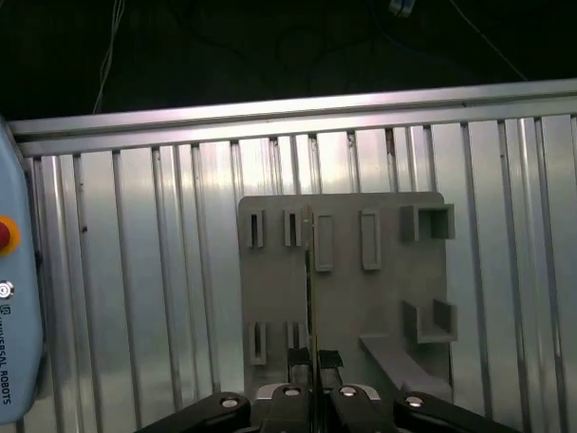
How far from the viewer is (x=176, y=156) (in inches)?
15.02

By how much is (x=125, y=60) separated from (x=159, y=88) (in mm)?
144

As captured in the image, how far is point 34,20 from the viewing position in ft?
3.915

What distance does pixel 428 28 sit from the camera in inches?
48.08

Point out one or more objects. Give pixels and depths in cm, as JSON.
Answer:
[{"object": "grey fixture plate", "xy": [346, 302], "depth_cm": 37.3}]

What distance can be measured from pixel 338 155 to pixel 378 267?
0.119 m

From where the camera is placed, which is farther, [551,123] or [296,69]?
[296,69]

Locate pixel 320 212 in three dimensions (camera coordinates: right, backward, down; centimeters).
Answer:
(3.1, -36.6, -0.4)

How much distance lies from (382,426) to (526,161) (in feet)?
1.289

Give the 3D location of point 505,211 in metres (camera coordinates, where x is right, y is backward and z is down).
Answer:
(0.225, -0.388, -0.005)

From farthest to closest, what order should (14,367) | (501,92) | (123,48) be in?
(123,48)
(501,92)
(14,367)

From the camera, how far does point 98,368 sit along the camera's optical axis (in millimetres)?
373

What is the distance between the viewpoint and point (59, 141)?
1.225ft

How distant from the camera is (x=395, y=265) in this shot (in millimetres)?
375

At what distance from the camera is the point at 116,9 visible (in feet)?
3.908

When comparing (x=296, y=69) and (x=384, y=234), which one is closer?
(x=384, y=234)

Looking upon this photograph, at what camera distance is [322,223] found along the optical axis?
36.6cm

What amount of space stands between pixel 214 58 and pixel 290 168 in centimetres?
95.4
